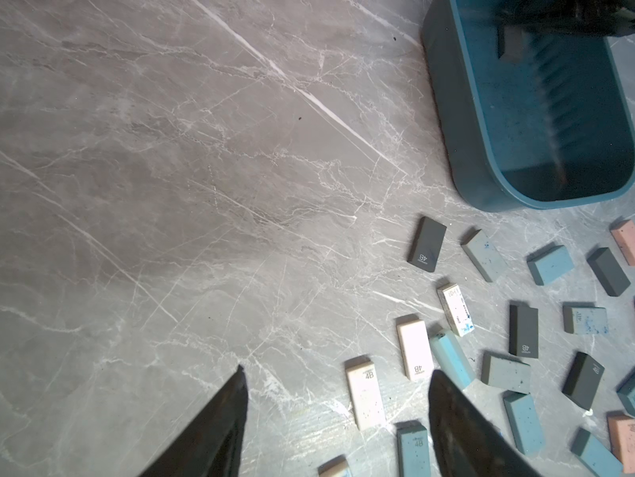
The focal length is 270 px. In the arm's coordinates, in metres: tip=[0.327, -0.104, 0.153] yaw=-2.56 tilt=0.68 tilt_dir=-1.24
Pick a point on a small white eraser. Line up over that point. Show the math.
Small white eraser: at (413, 335)
Going straight down, the gripper lands at: (308, 328)
Gap right in the image ≈ 0.092 m
Gap up in the image ≈ -0.006 m
Image right, in the arm's axes = (cos(yaw), sin(yaw)) = (cos(-2.56), sin(-2.56)) = (-0.836, -0.549)
Image up, in the arm's axes = (-sin(yaw), cos(yaw)) = (0.549, -0.836)
Move = gap right × image right + gap up × image up = 0.092 × (-0.836, -0.549) + (-0.006) × (0.549, -0.836) = (-0.080, -0.045) m
Target = tip + move = (0.327, -0.104) + (-0.080, -0.045) = (0.247, -0.149) m
Length of the move = √((-0.080)² + (-0.045)²) = 0.092 m
Lined up to begin with (within 0.02 m)? 0.092 ≥ 0.02, so no
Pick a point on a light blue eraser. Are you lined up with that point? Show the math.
Light blue eraser: at (553, 262)
Going straight down, the gripper lands at: (308, 328)
Gap right in the image ≈ 0.251 m
Gap up in the image ≈ 0.056 m
Image right, in the arm's axes = (cos(yaw), sin(yaw)) = (cos(-2.56), sin(-2.56)) = (-0.836, -0.549)
Image up, in the arm's axes = (-sin(yaw), cos(yaw)) = (0.549, -0.836)
Move = gap right × image right + gap up × image up = 0.251 × (-0.836, -0.549) + 0.056 × (0.549, -0.836) = (-0.179, -0.185) m
Target = tip + move = (0.327, -0.104) + (-0.179, -0.185) = (0.148, -0.289) m
Length of the move = √((-0.179)² + (-0.185)²) = 0.257 m
Lined up (within 0.02 m)? 0.257 ≥ 0.02, so no
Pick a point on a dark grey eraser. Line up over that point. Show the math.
Dark grey eraser: at (604, 264)
Going straight down, the gripper lands at: (308, 328)
Gap right in the image ≈ 0.318 m
Gap up in the image ≈ 0.056 m
Image right, in the arm's axes = (cos(yaw), sin(yaw)) = (cos(-2.56), sin(-2.56)) = (-0.836, -0.549)
Image up, in the arm's axes = (-sin(yaw), cos(yaw)) = (0.549, -0.836)
Move = gap right × image right + gap up × image up = 0.318 × (-0.836, -0.549) + 0.056 × (0.549, -0.836) = (-0.235, -0.221) m
Target = tip + move = (0.327, -0.104) + (-0.235, -0.221) = (0.092, -0.325) m
Length of the move = √((-0.235)² + (-0.221)²) = 0.323 m
Lined up to begin with (within 0.02 m)? 0.323 ≥ 0.02, so no
